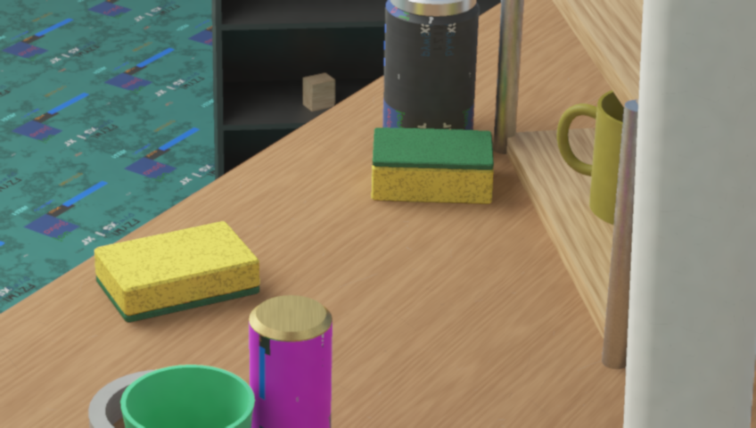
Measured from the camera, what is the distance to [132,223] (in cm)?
301.9

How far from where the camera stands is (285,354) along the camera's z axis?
1248 mm

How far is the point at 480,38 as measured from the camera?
200.3cm

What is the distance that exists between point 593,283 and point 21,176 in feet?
5.807

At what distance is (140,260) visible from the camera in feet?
5.016

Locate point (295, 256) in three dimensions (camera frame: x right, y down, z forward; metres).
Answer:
(-0.067, 0.034, 1.602)

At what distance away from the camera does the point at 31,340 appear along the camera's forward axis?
1481 mm

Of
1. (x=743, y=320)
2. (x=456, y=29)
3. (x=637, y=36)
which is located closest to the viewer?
(x=743, y=320)

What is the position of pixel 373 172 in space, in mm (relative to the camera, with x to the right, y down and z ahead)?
(-4, -35, 1676)

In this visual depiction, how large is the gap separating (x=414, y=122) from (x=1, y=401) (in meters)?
0.503

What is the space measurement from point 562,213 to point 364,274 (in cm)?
18.2

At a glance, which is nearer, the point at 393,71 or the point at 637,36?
the point at 637,36

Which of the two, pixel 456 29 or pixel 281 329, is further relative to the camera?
pixel 456 29

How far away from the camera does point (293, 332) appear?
124.5cm

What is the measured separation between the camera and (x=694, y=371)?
3.343 feet

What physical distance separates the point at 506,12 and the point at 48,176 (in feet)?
5.174

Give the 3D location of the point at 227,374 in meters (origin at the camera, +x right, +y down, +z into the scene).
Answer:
(-0.097, 0.104, 1.280)

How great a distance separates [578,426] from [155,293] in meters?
0.339

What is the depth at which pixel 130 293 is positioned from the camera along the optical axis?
1.493 m

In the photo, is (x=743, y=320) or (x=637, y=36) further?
(x=637, y=36)

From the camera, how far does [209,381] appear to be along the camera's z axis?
1.288 m

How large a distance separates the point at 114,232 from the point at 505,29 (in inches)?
54.52

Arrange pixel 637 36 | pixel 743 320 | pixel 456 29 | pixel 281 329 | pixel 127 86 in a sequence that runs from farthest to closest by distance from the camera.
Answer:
pixel 127 86
pixel 456 29
pixel 637 36
pixel 281 329
pixel 743 320
